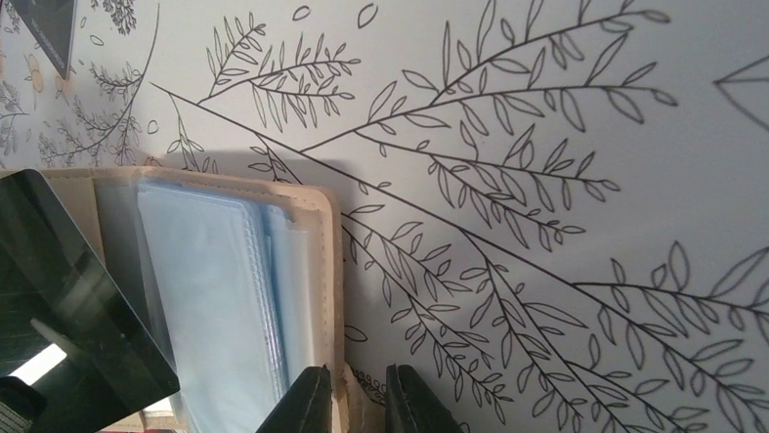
hmm, the black card near 38,303... left of my hand or right? left
How far in front of the tool tip does the black card near 38,303 sit along the gripper's axis, ignoring sideways offset? (in cm) Round it. Just the number. 3
